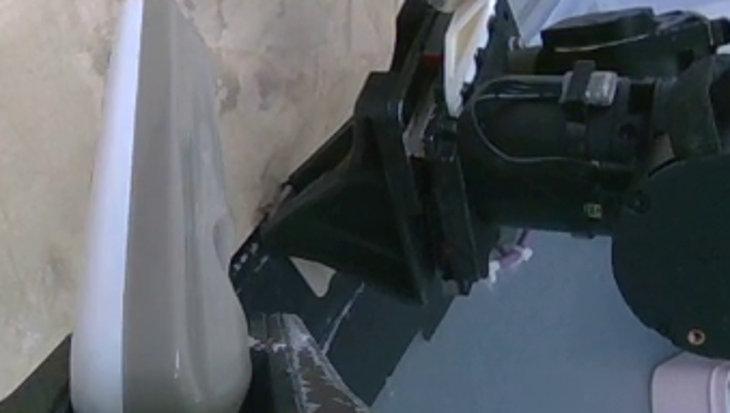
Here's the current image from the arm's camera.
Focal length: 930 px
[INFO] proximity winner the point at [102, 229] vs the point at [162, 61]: the point at [102, 229]
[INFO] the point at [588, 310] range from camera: 701 mm
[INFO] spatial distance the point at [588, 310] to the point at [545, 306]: 72 mm
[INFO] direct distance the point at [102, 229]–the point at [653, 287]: 175 mm
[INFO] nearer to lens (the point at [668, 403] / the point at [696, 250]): the point at [696, 250]
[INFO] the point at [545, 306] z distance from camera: 642 mm
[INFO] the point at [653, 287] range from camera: 258 mm
